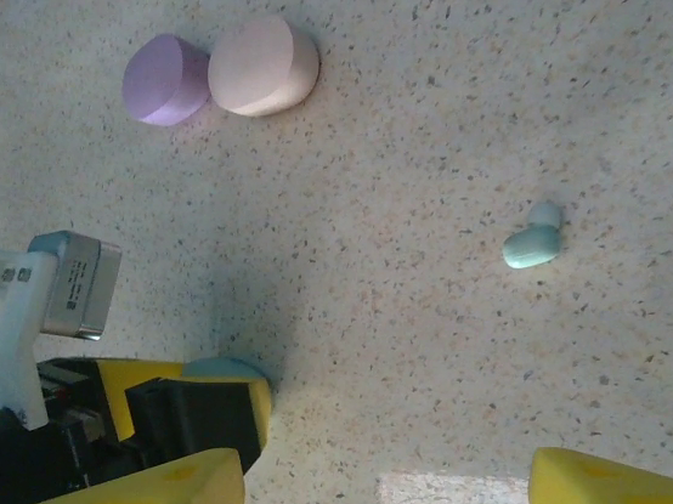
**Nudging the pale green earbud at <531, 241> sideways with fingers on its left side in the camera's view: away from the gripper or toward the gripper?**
Away from the gripper.

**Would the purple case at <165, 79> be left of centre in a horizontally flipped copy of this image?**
No.

